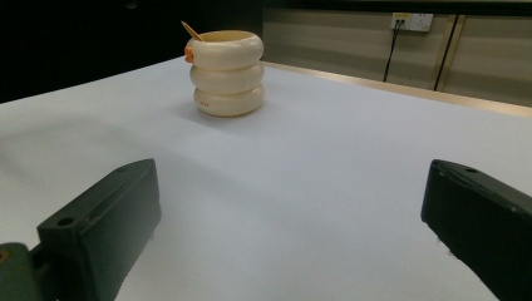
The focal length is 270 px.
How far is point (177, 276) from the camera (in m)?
0.179
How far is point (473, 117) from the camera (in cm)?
34.8
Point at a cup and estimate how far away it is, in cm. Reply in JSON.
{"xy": [223, 57], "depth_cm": 32.7}
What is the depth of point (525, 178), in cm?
24.3
